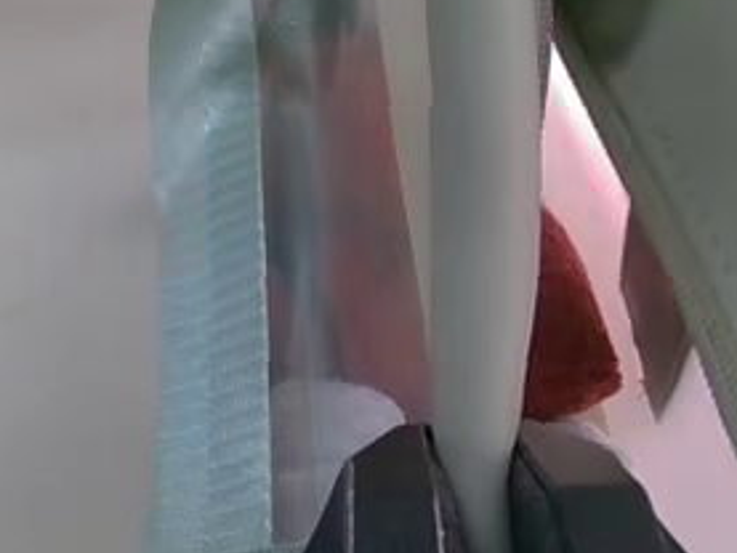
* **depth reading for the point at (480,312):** 3.5 in.
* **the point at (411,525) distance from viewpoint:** 2.8 in.
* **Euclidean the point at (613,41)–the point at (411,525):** 3.2 in.
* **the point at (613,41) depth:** 5.3 in.
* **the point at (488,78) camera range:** 3.9 in.
